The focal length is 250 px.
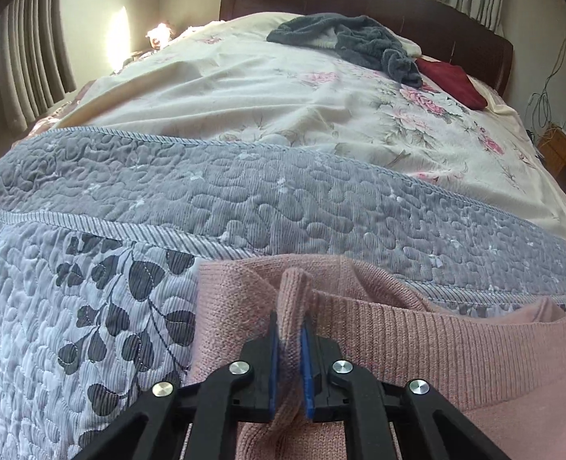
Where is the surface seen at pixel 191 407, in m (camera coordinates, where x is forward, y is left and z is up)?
(0.058, 0.028, -0.052)

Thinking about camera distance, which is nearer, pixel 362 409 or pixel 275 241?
pixel 362 409

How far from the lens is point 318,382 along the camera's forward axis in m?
0.068

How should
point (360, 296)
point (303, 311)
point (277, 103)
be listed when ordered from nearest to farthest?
point (303, 311), point (360, 296), point (277, 103)

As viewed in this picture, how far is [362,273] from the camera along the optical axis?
0.175 meters

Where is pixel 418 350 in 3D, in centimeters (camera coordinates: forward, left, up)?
(12.5, -8.4, -7.3)

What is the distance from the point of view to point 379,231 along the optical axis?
0.767 feet

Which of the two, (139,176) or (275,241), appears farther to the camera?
(139,176)

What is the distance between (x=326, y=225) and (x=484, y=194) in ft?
1.026

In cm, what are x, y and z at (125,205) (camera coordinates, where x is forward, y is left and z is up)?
(19.8, 14.5, 2.6)

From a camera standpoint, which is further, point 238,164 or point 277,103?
point 277,103

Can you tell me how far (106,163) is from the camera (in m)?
0.243

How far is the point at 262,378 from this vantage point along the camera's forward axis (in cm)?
7.0

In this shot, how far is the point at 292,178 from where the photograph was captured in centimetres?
23.6

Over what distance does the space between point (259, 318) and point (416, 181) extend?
28.0 cm

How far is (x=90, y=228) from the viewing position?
0.171 meters

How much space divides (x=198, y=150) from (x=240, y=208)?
11.3 cm

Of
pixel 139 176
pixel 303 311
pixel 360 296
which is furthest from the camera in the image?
pixel 139 176

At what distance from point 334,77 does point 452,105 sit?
1.421 ft

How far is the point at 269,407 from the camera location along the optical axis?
0.195ft

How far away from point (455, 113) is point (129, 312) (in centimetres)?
84.2

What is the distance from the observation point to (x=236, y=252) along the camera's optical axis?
181 millimetres

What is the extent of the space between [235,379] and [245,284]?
68 mm
